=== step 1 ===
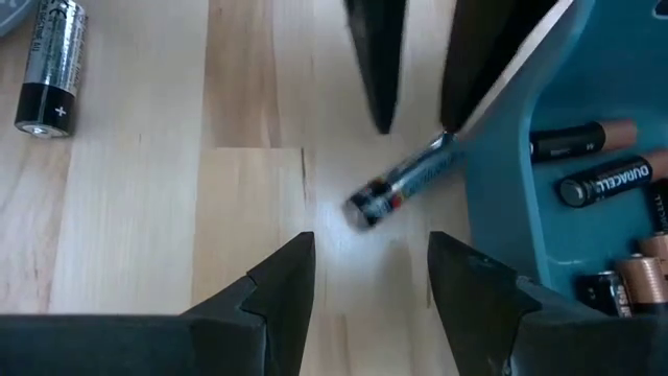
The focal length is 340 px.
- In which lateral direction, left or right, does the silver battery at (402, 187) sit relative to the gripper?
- right
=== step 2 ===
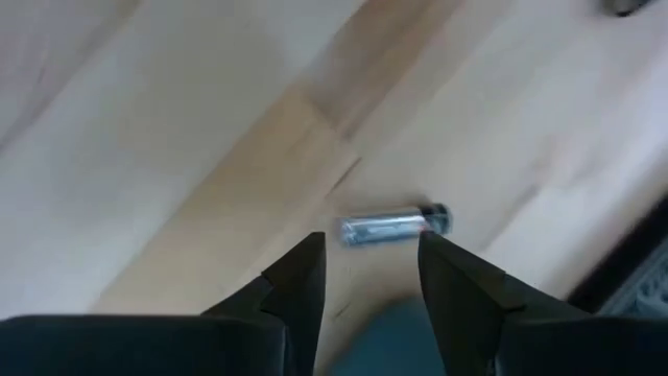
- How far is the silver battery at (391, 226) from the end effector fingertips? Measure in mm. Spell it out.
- thirty-five millimetres
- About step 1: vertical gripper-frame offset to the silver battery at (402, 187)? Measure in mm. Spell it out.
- up by thirteen millimetres
